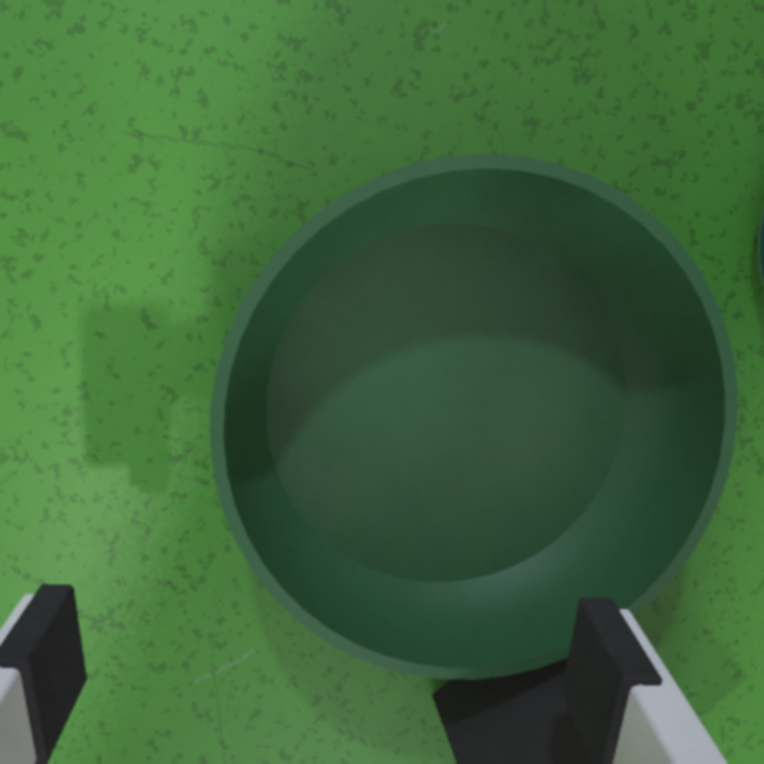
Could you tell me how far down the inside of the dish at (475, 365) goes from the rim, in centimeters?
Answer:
3 cm.
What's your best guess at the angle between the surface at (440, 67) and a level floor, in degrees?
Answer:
0°.
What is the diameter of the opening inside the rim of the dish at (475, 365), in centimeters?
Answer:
12 cm.
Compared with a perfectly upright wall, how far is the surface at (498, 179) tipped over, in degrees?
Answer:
6°.
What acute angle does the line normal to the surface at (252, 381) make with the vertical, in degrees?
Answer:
60°.
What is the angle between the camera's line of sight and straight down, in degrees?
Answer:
12°.
